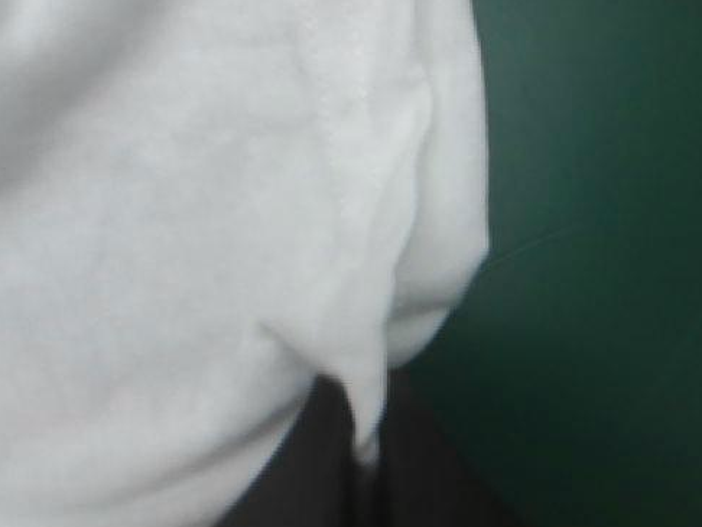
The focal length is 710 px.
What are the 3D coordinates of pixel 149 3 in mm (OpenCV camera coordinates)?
(-27, -35, 96)

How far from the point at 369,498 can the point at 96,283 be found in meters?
0.052

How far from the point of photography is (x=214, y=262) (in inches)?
4.11

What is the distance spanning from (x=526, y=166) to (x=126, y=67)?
5.9cm

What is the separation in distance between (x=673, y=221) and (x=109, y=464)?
9.3cm

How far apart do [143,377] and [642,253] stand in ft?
0.255

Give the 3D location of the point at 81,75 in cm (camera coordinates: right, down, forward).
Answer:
(-3.6, -2.5, 9.7)

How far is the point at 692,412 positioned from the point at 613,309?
0.072 ft

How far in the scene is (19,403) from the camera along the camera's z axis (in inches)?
4.16

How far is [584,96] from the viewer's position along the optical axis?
10.5 cm

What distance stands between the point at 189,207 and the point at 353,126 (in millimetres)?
26

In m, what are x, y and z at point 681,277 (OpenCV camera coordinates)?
(0.051, 0.002, 0.111)

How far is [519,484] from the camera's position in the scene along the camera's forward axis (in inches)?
4.55

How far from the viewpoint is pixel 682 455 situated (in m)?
0.117

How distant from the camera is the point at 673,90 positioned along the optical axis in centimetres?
10.6

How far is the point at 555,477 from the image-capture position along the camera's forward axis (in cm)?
11.6

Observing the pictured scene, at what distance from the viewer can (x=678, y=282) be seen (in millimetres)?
111

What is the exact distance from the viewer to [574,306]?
0.111 meters
